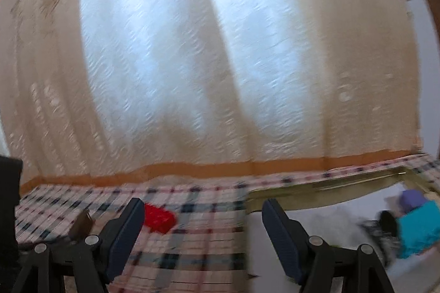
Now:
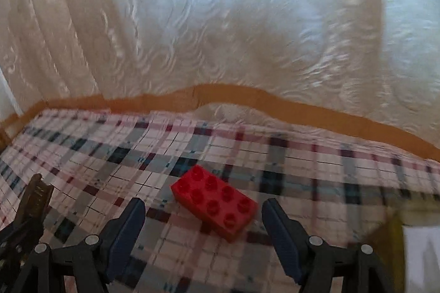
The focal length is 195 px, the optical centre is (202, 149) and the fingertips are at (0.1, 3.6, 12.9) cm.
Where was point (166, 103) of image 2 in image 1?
[130, 178]
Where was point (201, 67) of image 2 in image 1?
[148, 154]
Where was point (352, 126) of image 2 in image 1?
[244, 169]
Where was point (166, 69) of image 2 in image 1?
[128, 157]
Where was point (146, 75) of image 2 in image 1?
[117, 161]
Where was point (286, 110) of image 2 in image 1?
[200, 171]
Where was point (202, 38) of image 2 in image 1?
[146, 137]
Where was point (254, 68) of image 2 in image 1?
[176, 150]
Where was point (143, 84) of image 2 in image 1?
[116, 167]
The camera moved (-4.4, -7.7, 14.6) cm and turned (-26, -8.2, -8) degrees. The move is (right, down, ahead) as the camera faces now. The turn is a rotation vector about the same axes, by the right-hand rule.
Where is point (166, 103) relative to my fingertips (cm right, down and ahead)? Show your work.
Same point in image 1: (130, 178)
Lens distortion: too large to triangulate
Depth by eye ~ 24.3 cm
Right of the camera ~ -4.7 cm
Down from the camera ~ -6.0 cm
From the fingertips = (right, down, depth) - fingertips = (-4.7, -6.0, 24.3) - (0.1, 3.6, 12.9) = (-4.8, -9.6, 11.4) cm
Would closing now pinch that exact spot? no
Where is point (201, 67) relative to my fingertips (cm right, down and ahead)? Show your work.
Same point in image 1: (148, 154)
Lens distortion: too large to triangulate
Depth by eye ~ 21.8 cm
Right of the camera ~ -0.2 cm
Down from the camera ~ -9.8 cm
From the fingertips = (right, down, depth) - fingertips = (-0.2, -9.8, 21.8) - (0.1, 3.6, 12.9) = (-0.3, -13.4, 8.9) cm
Would closing now pinch that exact spot? no
